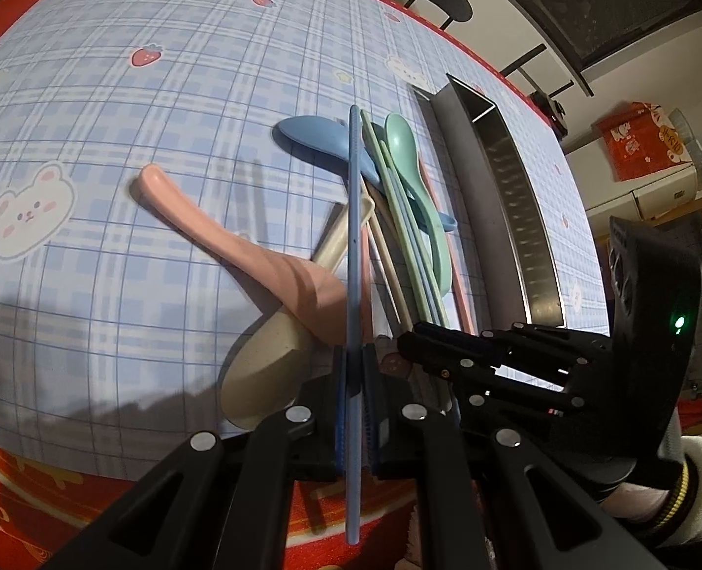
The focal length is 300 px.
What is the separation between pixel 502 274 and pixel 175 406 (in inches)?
9.69

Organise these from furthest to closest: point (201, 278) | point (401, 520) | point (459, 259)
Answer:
point (459, 259) → point (401, 520) → point (201, 278)

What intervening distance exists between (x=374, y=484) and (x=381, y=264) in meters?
0.14

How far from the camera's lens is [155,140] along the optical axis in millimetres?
136

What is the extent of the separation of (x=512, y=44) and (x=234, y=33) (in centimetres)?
147.9

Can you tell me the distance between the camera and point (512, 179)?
295 mm

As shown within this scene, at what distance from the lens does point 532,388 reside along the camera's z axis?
116 millimetres

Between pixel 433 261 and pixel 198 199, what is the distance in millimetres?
155

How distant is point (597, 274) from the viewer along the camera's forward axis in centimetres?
49.6

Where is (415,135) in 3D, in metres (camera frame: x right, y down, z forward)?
(0.060, -0.139, 0.254)

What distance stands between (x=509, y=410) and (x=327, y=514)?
0.388ft

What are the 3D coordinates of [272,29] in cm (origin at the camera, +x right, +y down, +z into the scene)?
(-7.3, -23.7, 20.1)

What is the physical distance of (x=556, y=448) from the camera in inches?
3.32

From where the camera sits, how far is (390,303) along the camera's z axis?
0.19m

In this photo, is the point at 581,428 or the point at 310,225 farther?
the point at 310,225

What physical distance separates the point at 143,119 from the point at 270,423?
0.18 metres

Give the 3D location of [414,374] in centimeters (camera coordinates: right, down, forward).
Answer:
(4.1, 5.8, 18.9)

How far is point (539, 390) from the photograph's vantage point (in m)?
0.11

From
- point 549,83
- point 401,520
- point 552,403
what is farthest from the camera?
point 549,83

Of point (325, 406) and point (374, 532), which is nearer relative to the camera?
point (325, 406)

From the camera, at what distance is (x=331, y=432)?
76 mm

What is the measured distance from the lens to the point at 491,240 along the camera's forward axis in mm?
240
